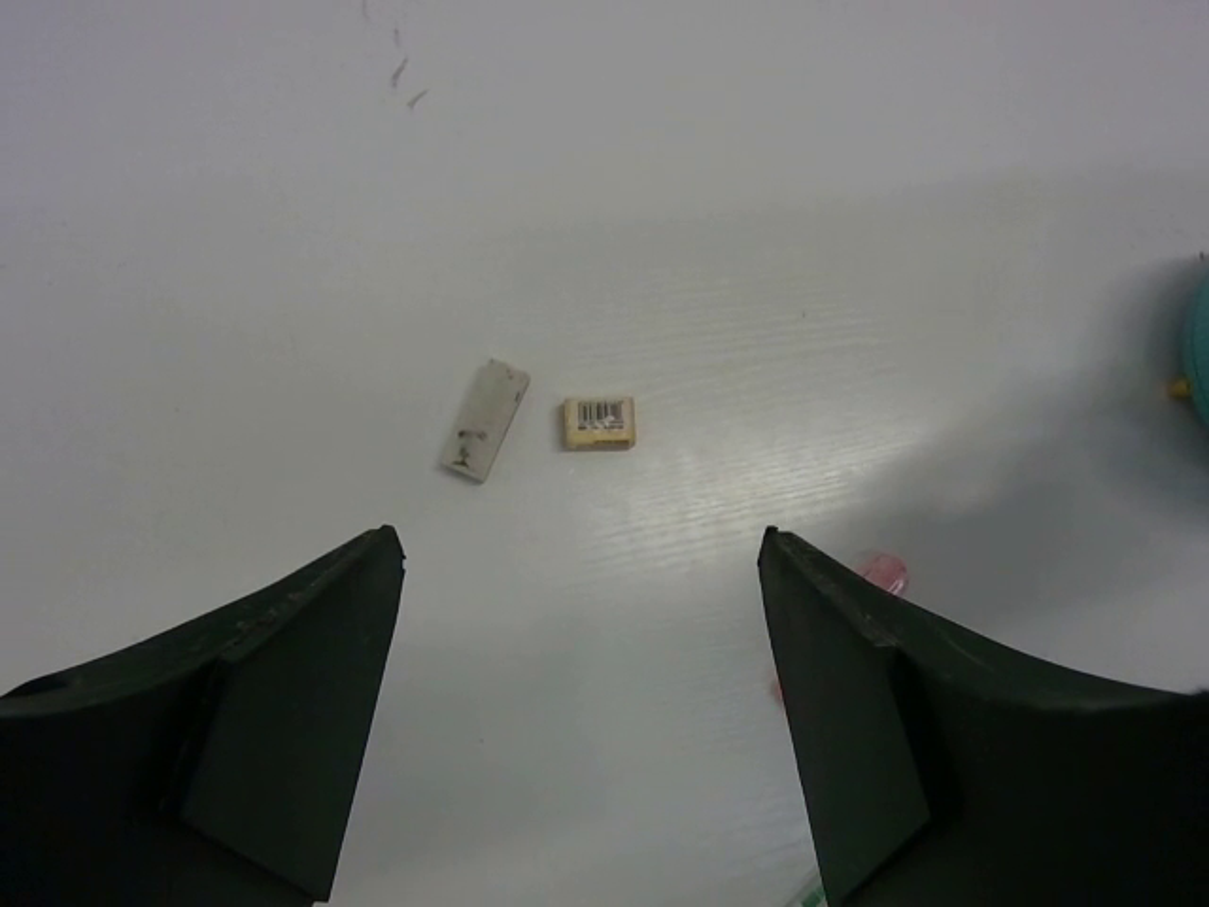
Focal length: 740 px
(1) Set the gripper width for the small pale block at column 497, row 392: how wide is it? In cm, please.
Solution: Close to 2.3 cm.
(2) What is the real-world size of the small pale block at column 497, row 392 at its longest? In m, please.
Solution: Somewhere around 0.054 m.
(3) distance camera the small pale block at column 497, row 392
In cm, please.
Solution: I'd say 33.7 cm.
